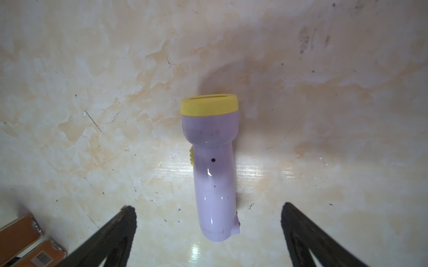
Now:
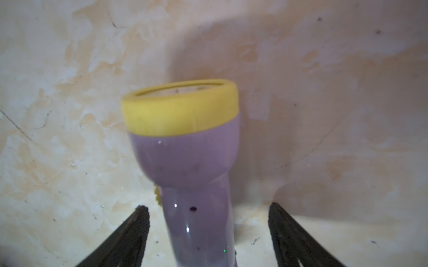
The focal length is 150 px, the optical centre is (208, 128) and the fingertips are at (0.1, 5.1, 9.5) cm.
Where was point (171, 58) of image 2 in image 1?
[200, 82]
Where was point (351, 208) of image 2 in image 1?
[312, 178]
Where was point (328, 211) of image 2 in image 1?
[298, 180]
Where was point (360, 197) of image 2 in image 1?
[317, 170]
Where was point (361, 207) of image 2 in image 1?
[319, 178]
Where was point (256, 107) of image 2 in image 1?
[249, 111]
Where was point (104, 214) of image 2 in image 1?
[142, 187]
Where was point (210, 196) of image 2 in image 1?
[222, 153]
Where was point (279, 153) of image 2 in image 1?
[264, 140]
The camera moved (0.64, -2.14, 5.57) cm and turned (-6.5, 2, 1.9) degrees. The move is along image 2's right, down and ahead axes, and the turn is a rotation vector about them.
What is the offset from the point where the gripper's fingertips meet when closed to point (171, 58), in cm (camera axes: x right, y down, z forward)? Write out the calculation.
In image 1: (200, 82)
Lens distortion: small
Corrected for the turn = (200, 82) rotated by (6.5, -2, -1.9) degrees = (192, 63)
Shift in x = 192 - 171 = 21 px
Pixels from centre = 192 - 208 = -16 px
Depth = (focal length · move right - pixels from centre · move ahead) / shift = (150 · 0.64 - (-16) · 5.57) / 21 = (96 - (-89.12)) / 21 = 185.12 / 21 = 8.8 cm
Right of the camera ≈ -2.2 cm
Down from the camera ≈ -3.8 cm
From the fingertips = (right, down, depth) - fingertips = (-2.2, -3.8, 8.8) - (0.1, 5.1, 9.5) = (-2.3, -8.9, -0.7) cm
Between the fingers? no
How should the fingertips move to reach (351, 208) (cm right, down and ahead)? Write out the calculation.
In image 1: (312, 178)
Lens distortion: small
Corrected for the turn = (312, 178) rotated by (6.5, -2, -1.9) degrees = (303, 156)
Shift in y = 156 - 208 = -52 px
Pixels from centre = 156 - 128 = 28 px
Depth = (focal length · move down - pixels from centre · move ahead) / shift = (150 · (-2.14) - 28 · 5.57) / (-52) = (-321 - 155.96) / (-52) = -476.96 / (-52) = 9.2 cm
Right of the camera ≈ 8.7 cm
Down from the camera ≈ 4.6 cm
From the fingertips = (right, down, depth) - fingertips = (8.7, 4.6, 9.2) - (0.1, 5.1, 9.5) = (8.6, -0.5, -0.3) cm
Between the fingers? no
